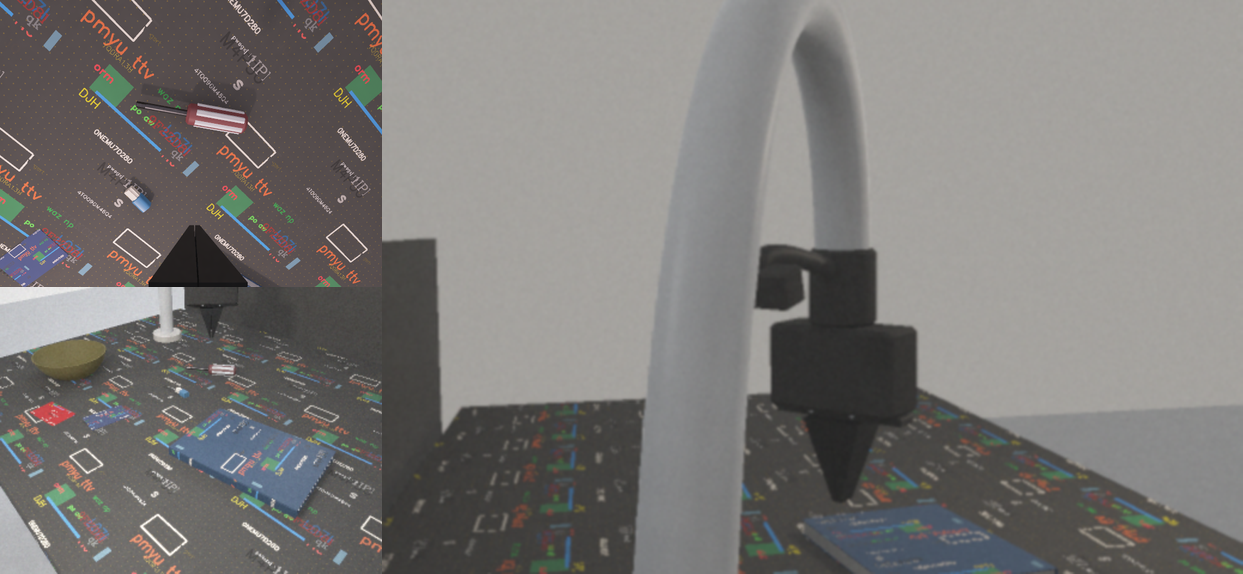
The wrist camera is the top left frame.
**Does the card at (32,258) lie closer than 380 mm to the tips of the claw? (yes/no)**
Yes.

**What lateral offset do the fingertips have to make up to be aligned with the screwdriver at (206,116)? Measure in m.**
0.015 m to the right.

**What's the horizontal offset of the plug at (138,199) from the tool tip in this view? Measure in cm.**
6.6 cm to the left.

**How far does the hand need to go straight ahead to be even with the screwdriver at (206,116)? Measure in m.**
0.096 m.

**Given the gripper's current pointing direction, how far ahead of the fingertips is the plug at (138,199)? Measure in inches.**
4.3 in.

